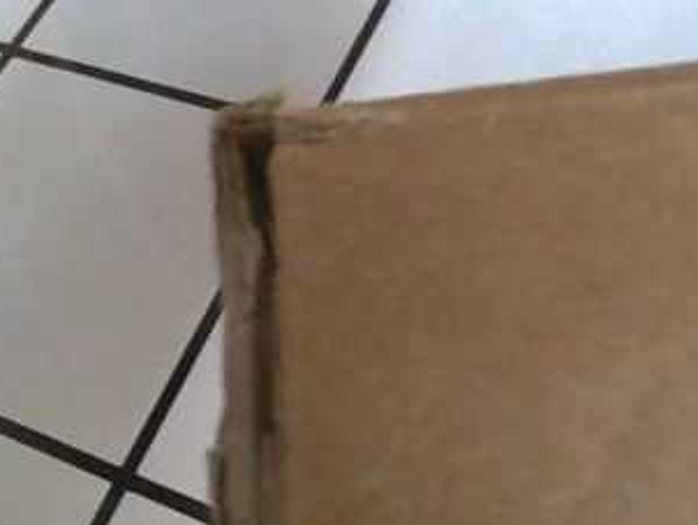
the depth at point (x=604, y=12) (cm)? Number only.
24.6
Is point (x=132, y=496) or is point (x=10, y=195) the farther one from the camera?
point (x=10, y=195)
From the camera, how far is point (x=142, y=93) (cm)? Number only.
25.5
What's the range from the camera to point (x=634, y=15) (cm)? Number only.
24.4
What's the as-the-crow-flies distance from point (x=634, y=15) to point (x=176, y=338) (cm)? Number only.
14.6
